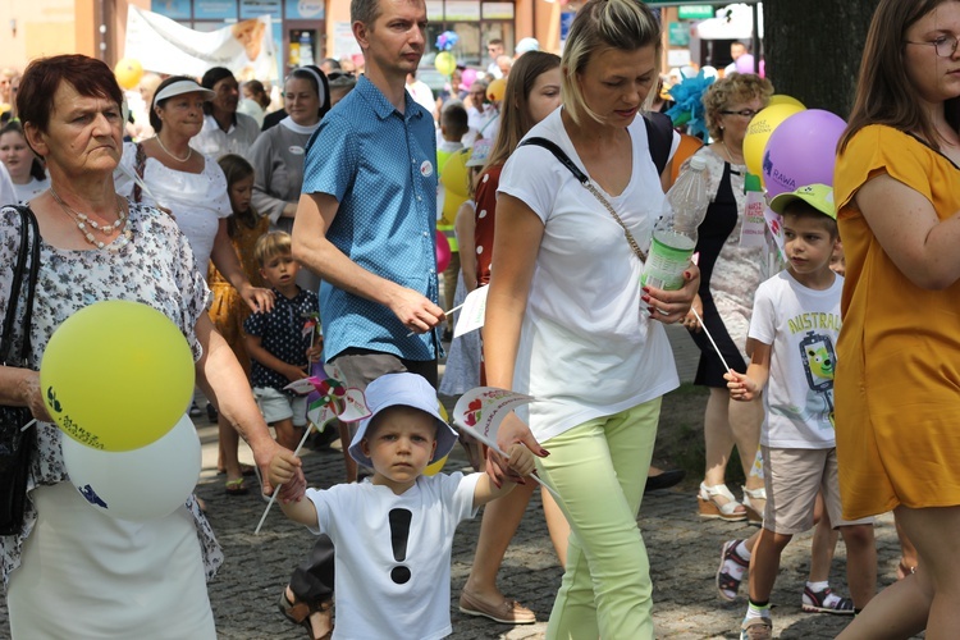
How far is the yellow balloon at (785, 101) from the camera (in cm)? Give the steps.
Edges: (769, 102), (805, 106)
Actual span ≈ 17.9 cm
Apparent span = √((805 - 769)² + (106 - 102)²) = 36 px
Focal length ≈ 1530 px
Depth = focal length × actual span / apparent span = 1530 × 17.9 / 36 = 760.7 cm
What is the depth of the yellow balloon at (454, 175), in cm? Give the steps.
Edges: (466, 148), (462, 196)
Actual span ≈ 34.7 cm
Apparent span = √((466 - 462)² + (196 - 148)²) = 48 px
Depth = focal length × actual span / apparent span = 1530 × 34.7 / 48 = 1106.1 cm
